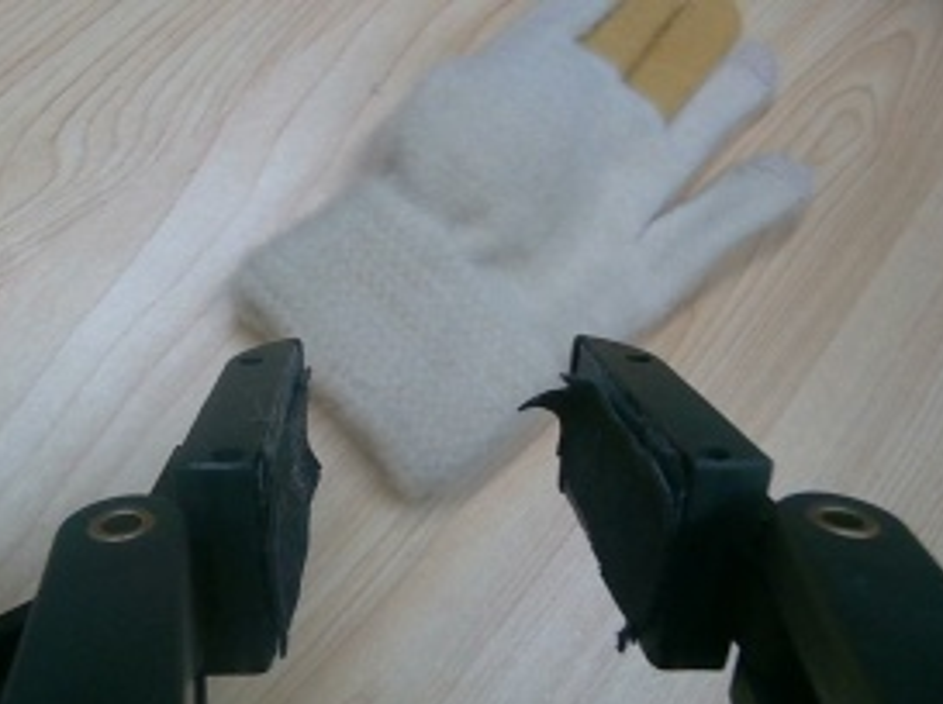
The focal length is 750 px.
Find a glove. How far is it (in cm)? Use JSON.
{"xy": [512, 236], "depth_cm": 19.2}
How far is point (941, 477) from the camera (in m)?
0.211
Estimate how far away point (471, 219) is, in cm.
18.8
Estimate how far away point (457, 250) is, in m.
0.189
